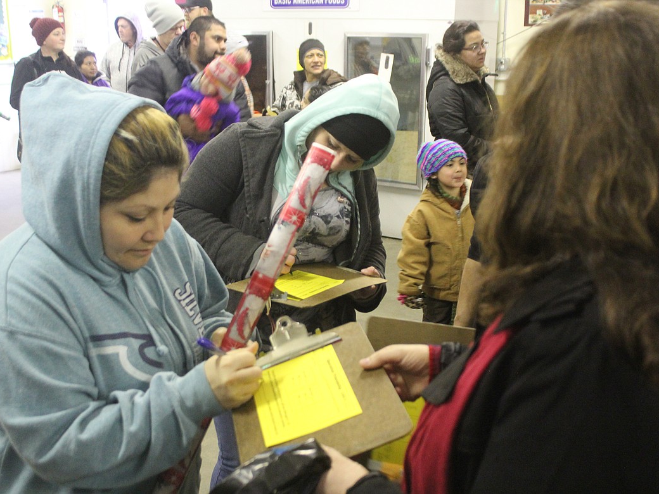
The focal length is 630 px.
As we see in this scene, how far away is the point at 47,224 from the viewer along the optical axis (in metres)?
1.07

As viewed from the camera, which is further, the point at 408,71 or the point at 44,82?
the point at 408,71

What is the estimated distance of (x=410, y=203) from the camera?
18.1 ft

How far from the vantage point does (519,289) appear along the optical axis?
0.78m

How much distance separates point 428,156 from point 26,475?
2.24 meters

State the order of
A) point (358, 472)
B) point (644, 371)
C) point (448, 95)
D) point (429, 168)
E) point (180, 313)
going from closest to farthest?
point (644, 371) < point (358, 472) < point (180, 313) < point (429, 168) < point (448, 95)

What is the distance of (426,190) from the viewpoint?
2.94 m

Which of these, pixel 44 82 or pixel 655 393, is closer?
pixel 655 393

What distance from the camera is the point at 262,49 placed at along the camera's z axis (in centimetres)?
571

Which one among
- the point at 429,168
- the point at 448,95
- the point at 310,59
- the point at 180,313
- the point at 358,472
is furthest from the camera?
the point at 310,59

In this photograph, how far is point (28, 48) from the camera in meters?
8.86

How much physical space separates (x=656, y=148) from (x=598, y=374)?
258mm

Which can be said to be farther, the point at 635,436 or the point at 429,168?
the point at 429,168

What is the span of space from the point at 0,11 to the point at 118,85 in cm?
438

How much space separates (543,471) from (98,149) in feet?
2.66

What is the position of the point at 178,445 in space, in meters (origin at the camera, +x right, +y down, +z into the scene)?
(-0.26, 0.34, 1.08)

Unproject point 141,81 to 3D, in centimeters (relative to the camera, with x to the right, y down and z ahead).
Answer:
(-99, -87, 333)

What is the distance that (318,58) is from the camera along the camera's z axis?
16.3ft

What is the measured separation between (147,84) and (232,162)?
1729 mm

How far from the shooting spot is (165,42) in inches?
166

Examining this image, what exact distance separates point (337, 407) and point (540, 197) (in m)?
0.56

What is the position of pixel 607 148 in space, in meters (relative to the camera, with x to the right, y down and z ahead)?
(0.31, -0.11, 0.71)

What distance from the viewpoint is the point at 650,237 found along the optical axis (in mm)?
701
